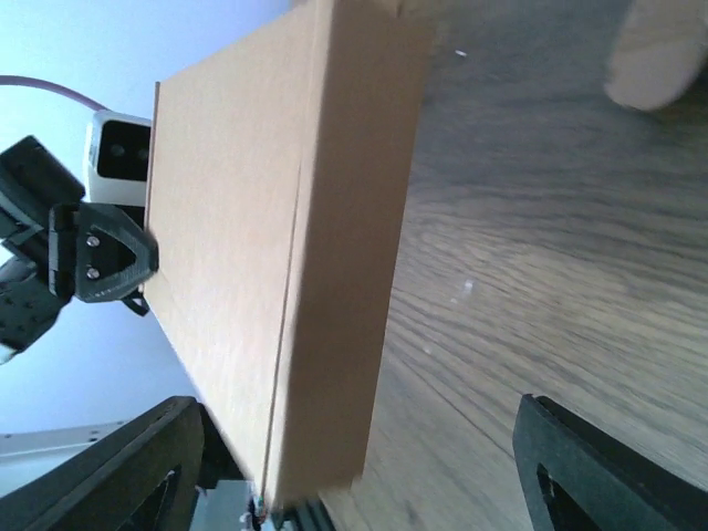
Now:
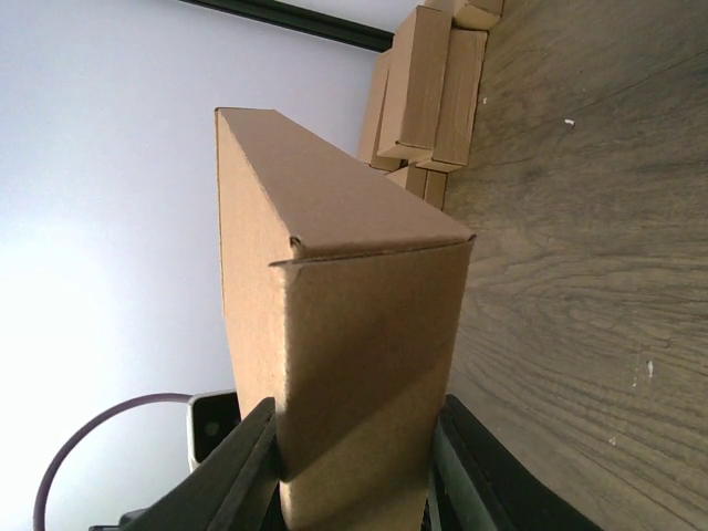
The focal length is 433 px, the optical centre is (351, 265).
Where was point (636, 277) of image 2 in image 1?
[477, 204]
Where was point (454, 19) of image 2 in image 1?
out of view
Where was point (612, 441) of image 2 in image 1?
[427, 351]
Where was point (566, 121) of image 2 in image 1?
[457, 52]
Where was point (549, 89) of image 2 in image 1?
[452, 18]
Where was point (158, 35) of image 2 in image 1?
out of view
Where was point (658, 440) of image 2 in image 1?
[459, 348]
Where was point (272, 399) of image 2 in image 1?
on the gripper
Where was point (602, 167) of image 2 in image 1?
[475, 100]
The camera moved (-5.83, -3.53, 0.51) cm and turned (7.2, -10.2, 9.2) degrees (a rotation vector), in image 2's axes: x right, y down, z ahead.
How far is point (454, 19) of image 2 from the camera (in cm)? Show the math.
Match in image 1: out of view, so can't triangulate
Estimated depth: about 57.1 cm
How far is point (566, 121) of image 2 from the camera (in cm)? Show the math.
Match in image 1: (457, 52)
Lens distortion: small
Without the rotation = (457, 52) rotated by (-7.2, 10.2, -9.2) degrees = (502, 87)
Shift in x = 502 - 566 = -64 px
Pixels from centre = 502 - 351 = 151 px
Depth = (focal length * move right - pixels from centre * move ahead) / shift = (433 * (-5.83) - 151 * 0.51) / (-64) = (-2524.39 - 77.01) / (-64) = -2601.4 / (-64) = 40.6 cm
